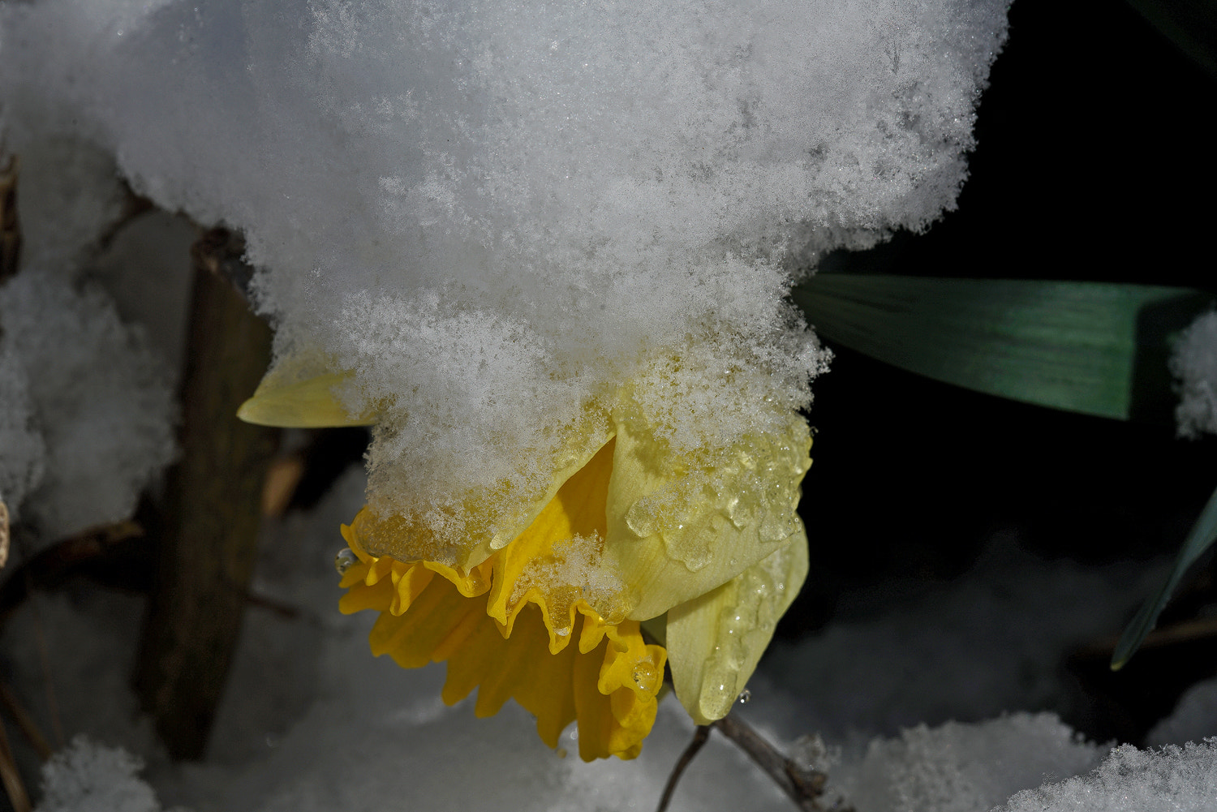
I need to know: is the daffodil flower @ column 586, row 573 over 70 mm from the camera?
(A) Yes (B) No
A
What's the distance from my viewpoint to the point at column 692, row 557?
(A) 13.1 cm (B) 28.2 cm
A
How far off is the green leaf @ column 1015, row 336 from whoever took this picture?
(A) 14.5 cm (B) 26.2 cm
A
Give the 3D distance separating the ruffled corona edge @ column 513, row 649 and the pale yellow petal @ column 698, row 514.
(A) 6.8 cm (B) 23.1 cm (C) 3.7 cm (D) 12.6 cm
C
